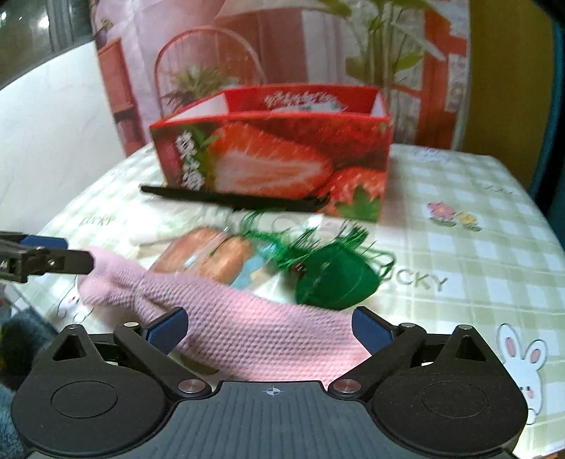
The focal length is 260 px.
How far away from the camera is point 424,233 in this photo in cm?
27.1

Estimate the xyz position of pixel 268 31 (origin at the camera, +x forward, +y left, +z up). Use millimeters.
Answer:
(473, 6, 513)

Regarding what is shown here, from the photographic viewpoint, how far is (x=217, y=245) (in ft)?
0.780

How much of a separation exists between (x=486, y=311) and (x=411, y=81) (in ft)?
1.741

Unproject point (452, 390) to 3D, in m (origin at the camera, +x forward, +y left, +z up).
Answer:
(0.045, -0.044, -0.035)

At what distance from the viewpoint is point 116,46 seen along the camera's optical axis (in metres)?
0.618

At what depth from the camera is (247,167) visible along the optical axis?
302 mm

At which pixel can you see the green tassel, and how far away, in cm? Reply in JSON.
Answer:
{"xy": [332, 279], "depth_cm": 19.2}

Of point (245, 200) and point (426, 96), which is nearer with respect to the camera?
point (245, 200)

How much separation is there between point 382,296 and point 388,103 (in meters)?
0.528

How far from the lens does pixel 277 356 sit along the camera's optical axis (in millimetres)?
152

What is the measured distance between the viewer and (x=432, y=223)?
0.282 meters

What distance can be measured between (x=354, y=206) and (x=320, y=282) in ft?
0.435

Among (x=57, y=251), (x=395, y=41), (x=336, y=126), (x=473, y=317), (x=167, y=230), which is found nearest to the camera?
(x=57, y=251)

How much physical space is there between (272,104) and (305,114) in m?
0.248

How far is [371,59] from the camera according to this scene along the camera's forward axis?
46.1 centimetres

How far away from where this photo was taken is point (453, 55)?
345 mm

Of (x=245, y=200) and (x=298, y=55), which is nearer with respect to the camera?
(x=245, y=200)
